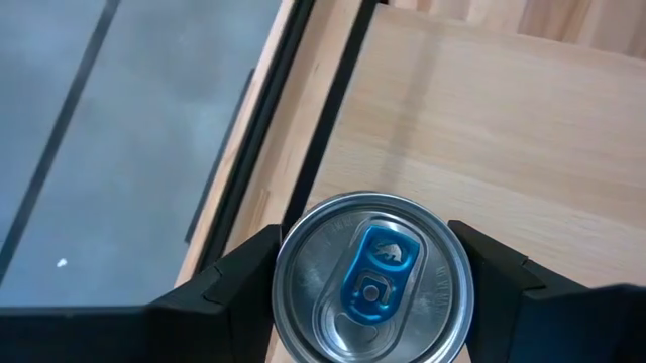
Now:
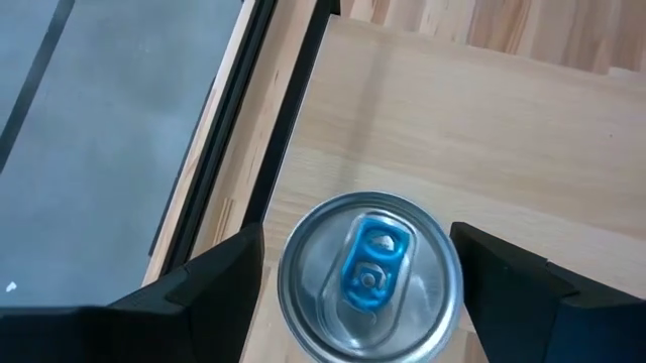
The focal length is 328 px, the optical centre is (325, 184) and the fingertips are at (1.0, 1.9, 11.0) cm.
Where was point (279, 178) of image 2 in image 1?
[320, 171]
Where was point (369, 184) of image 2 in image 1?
[412, 179]
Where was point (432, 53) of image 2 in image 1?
[485, 43]
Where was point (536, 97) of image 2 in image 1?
[592, 90]
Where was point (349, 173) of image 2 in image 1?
[393, 168]
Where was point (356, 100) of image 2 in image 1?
[402, 93]
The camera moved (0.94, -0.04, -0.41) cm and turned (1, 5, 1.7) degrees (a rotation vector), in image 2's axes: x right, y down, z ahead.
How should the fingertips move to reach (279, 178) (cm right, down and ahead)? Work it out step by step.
In image 1: (320, 171)
Lens distortion: small
Without the rotation = (320, 171) rotated by (-1, -5, -1.7) degrees = (291, 177)
Shift in x = 291 − 279 = 12 px
Pixels from centre = 291 − 325 = -34 px
Depth = (focal length × move right − pixels from centre × move ahead) ÷ shift = (328 × 0.94 − (-34) × (-0.41)) ÷ 12 = (308.32 − 13.94) ÷ 12 = 294.38 ÷ 12 = 24.5 cm
Right of the camera = (x − centre x) × depth ÷ focal length = (279 − 325) × 24.5 ÷ 328 = -3.4 cm
Down from the camera = (y − centre y) × depth ÷ focal length = (178 − 184) × 24.5 ÷ 328 = -0.4 cm
From the fingertips = (right, down, depth) − fingertips = (-3.4, -0.4, 24.5) − (1.0, 1.9, 11.0) = (-4.4, -2.3, 13.5) cm
Would the fingertips close on that exact spot? no
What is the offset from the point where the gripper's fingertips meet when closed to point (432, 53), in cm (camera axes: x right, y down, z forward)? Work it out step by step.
In image 1: (485, 43)
Lens distortion: small
Without the rotation = (485, 43) rotated by (-1, -5, -1.7) degrees = (446, 51)
Shift in x = 446 − 432 = 14 px
Pixels from centre = 446 − 325 = 121 px
Depth = (focal length × move right − pixels from centre × move ahead) ÷ shift = (328 × 0.94 − 121 × (-0.41)) ÷ 14 = (308.32 − (-49.61)) ÷ 14 = 357.93 ÷ 14 = 25.6 cm
Right of the camera ≈ 8.5 cm
Down from the camera ≈ -10.3 cm
From the fingertips = (right, down, depth) − fingertips = (8.5, -10.3, 25.6) − (1.0, 1.9, 11.0) = (7.5, -12.2, 14.6) cm
Would the fingertips close on that exact spot? no
